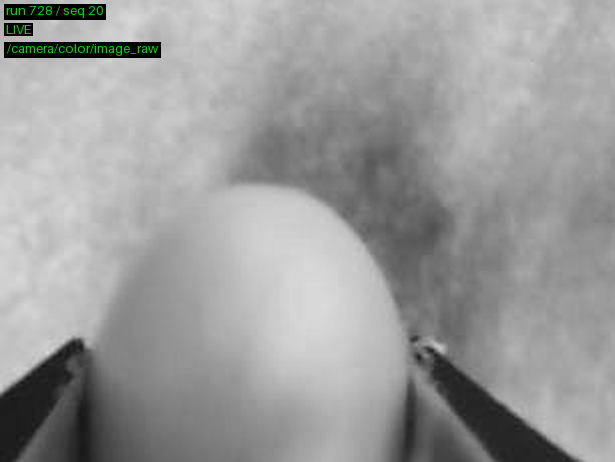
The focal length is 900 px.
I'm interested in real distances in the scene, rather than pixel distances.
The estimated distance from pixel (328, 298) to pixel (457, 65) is 5 centimeters.
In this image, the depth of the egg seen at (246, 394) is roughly 10 centimeters.
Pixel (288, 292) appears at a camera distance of 11 centimeters.
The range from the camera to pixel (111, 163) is 15 centimeters.
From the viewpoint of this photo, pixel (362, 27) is 14 centimeters away.
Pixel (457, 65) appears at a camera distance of 14 centimeters.
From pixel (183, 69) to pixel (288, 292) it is 5 centimeters.
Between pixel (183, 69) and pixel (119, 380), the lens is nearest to pixel (119, 380).
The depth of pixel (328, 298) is 11 centimeters.
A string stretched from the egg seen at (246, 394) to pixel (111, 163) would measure 6 centimeters.
